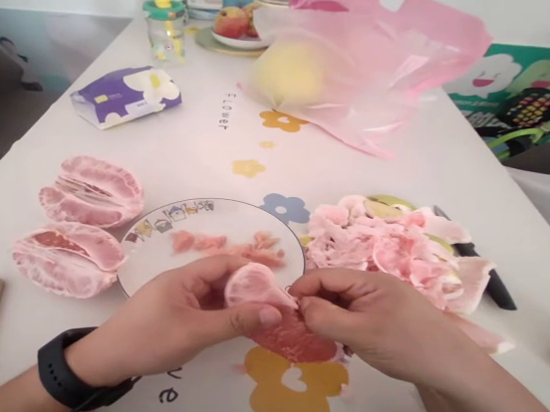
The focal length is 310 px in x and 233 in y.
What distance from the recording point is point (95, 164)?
1.105 ft

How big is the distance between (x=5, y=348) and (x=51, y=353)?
14.8cm

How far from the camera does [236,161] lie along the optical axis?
1.636 feet

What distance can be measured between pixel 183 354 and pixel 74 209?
0.848 feet

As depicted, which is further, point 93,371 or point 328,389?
point 328,389

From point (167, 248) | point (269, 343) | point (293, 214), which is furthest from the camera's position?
point (293, 214)

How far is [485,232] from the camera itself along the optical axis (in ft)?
1.522

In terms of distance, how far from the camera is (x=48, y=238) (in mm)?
284

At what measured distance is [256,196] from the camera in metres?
0.450

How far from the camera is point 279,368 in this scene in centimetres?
28.5

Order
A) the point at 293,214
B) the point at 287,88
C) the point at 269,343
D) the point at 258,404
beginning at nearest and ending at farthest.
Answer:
the point at 269,343 < the point at 258,404 < the point at 293,214 < the point at 287,88

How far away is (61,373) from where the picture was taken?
16.4 centimetres

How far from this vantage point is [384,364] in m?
0.186

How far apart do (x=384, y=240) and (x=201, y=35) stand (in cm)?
89.8

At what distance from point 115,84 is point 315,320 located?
558 mm

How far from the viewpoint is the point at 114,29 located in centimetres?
103.3

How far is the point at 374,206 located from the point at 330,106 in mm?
222

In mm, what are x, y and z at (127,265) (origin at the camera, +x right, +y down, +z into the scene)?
(-151, 81, 294)

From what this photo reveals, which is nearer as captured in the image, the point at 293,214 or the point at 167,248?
the point at 167,248

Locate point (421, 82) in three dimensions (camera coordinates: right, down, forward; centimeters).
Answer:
(19.1, -21.8, 47.3)

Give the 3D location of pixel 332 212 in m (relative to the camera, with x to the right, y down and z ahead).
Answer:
(0.068, 0.012, 0.395)

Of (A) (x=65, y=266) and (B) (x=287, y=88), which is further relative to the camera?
(B) (x=287, y=88)

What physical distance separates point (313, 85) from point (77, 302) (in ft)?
1.656
